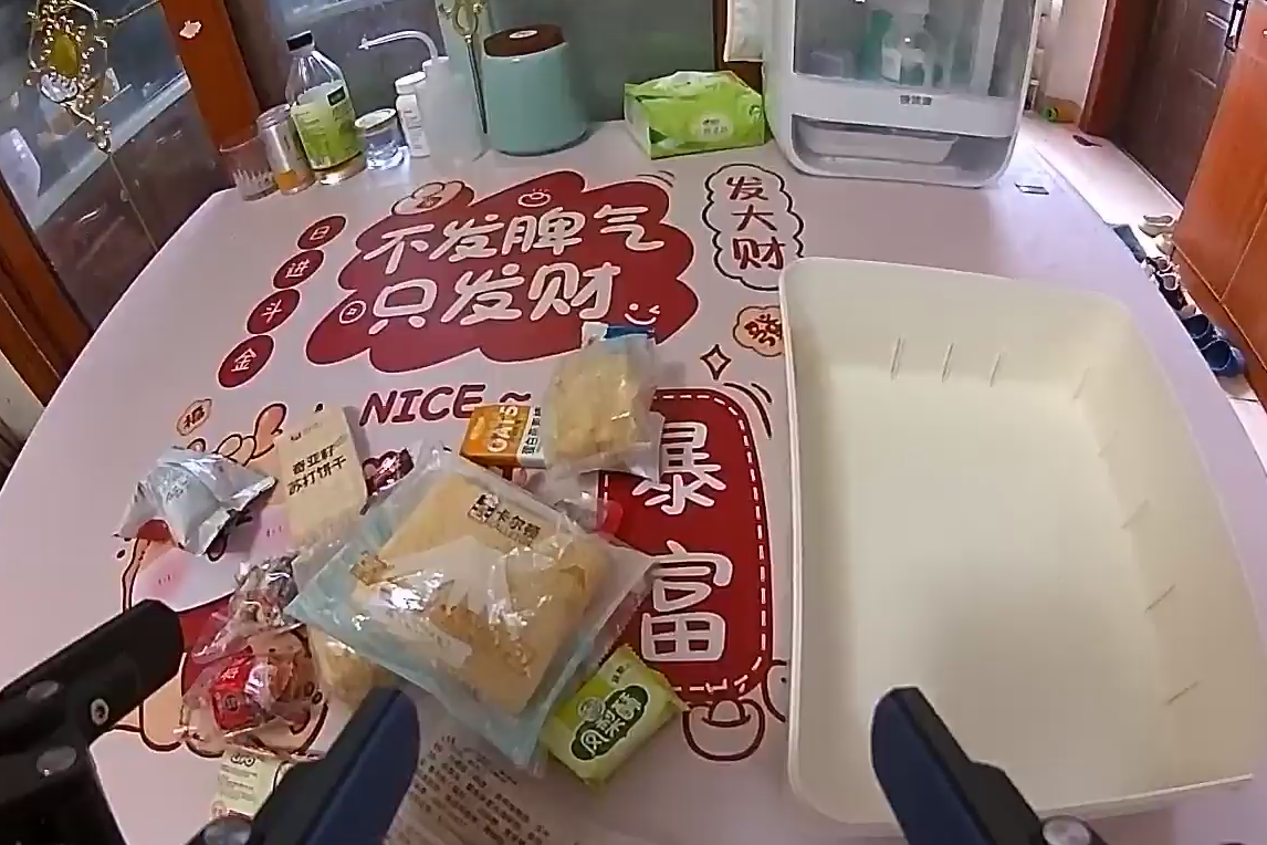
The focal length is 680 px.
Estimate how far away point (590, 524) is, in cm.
36.7
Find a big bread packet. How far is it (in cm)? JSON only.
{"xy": [467, 592], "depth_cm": 30.1}
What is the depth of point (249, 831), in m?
0.07
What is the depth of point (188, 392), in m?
0.47
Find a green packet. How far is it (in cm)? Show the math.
Position in the image: (616, 713)
Edge pixels: (560, 765), (657, 670)
Span in the image = sqrt((657 - 560)**2 + (765 - 670)**2) = 136 px
Real span ~ 6.2 cm
Distance = focal length * real span / span in the image = 680 * 6.2 / 136 = 31.0 cm
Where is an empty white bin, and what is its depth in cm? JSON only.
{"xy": [975, 548], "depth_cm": 34.2}
